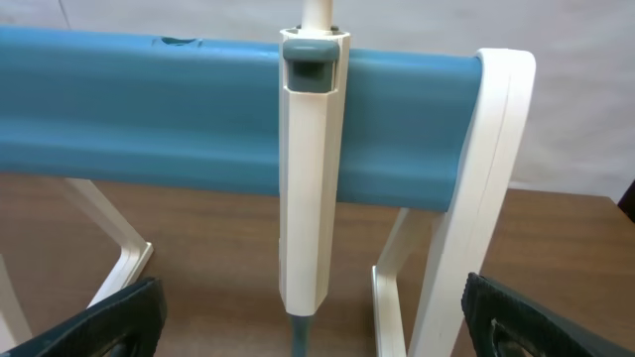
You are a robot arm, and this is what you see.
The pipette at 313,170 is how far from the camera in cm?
About 13.5 cm from the camera.
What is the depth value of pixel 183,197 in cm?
47.6 cm from the camera.
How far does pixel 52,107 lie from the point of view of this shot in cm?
16.2 cm or so.
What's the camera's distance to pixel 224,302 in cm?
It's roughly 35.2 cm from the lens.
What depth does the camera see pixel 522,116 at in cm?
It's about 14.1 cm away.
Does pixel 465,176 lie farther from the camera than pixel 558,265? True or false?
false
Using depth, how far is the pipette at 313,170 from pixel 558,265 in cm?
The distance is about 42.3 cm.
